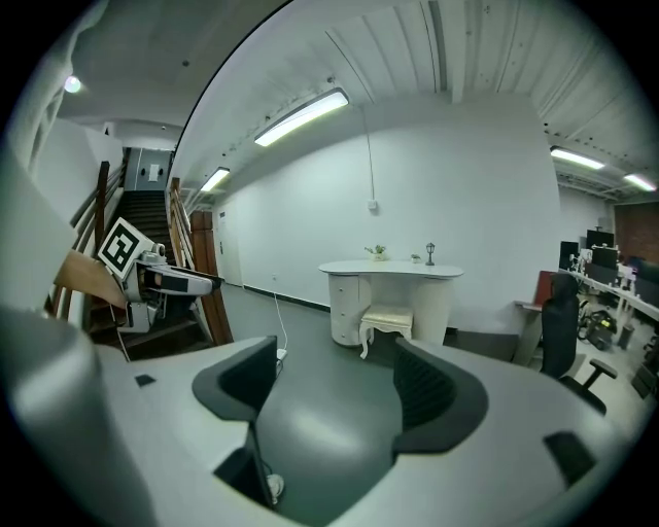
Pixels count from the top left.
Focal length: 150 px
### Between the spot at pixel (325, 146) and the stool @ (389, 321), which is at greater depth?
The spot at pixel (325, 146).

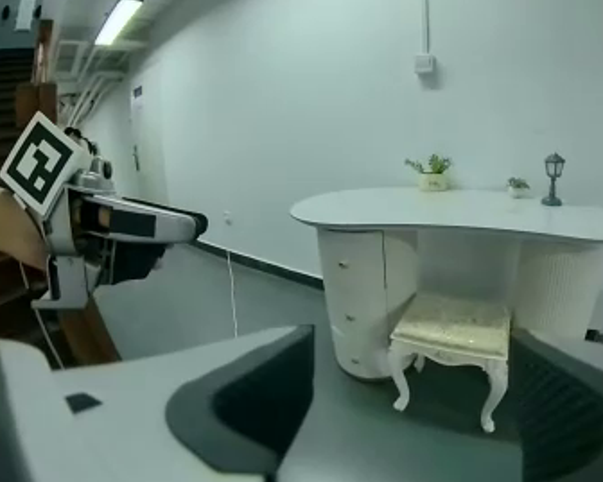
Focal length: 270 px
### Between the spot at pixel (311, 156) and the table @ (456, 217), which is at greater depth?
The spot at pixel (311, 156).

